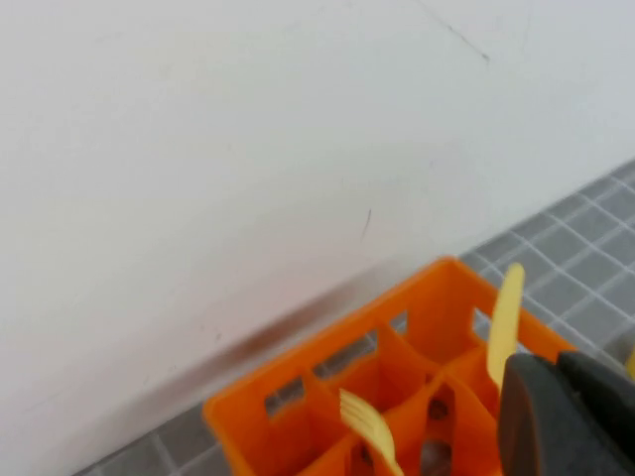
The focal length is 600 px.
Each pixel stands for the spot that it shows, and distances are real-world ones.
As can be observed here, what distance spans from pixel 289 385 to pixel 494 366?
199 mm

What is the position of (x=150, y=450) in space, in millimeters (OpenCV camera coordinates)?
(-134, 168, 496)

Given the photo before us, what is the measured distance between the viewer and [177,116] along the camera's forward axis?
1.131ft

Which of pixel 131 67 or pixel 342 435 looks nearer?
pixel 131 67

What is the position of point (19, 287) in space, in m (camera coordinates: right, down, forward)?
(-0.177, 0.025, 0.364)

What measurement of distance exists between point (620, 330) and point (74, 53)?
0.50 meters

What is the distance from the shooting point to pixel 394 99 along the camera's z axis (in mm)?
432

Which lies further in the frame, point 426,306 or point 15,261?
point 426,306

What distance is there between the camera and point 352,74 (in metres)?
0.40

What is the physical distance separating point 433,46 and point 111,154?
0.23 m

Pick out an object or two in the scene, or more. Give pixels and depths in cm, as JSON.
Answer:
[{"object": "holder", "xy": [298, 416], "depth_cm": 42.4}]

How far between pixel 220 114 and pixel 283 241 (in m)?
0.13

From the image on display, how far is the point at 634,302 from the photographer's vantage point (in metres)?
0.57

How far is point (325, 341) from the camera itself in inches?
15.66

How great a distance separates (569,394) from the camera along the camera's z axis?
0.305 ft

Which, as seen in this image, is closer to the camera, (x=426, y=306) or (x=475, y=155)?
(x=426, y=306)

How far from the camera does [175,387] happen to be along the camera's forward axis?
503 millimetres

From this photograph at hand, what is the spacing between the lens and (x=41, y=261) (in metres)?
0.36
